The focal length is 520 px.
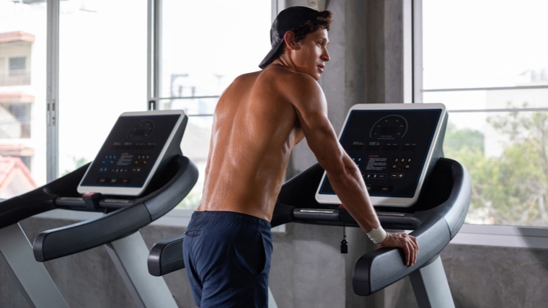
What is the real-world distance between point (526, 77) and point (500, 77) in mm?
133

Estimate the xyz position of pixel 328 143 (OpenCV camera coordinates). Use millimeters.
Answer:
(166, -33, 1582)

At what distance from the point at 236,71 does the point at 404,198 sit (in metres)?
1.88

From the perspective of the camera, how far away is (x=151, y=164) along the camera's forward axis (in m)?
2.62

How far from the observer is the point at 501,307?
2.76m

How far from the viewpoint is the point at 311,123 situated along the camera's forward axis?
1581 mm

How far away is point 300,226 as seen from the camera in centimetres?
303

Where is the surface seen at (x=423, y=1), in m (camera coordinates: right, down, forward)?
(0.87, -0.89, 3.04)

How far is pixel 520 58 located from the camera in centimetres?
284

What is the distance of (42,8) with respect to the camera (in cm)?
423

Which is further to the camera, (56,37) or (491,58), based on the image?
(56,37)

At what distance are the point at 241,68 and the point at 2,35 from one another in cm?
230

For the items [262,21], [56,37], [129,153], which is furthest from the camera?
[56,37]

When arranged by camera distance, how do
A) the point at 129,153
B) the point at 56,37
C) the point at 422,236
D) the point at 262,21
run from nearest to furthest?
1. the point at 422,236
2. the point at 129,153
3. the point at 262,21
4. the point at 56,37

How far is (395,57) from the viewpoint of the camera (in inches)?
116

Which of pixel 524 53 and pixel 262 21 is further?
pixel 262 21

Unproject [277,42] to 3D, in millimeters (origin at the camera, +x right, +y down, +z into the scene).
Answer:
(11, -387, 1812)

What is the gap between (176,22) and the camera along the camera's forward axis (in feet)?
12.3

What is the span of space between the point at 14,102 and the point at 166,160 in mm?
2371

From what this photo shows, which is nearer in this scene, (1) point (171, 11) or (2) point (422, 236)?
(2) point (422, 236)

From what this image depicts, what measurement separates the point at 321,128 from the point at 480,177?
170cm

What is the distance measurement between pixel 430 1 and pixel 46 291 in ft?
8.77

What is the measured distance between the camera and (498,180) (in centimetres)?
289
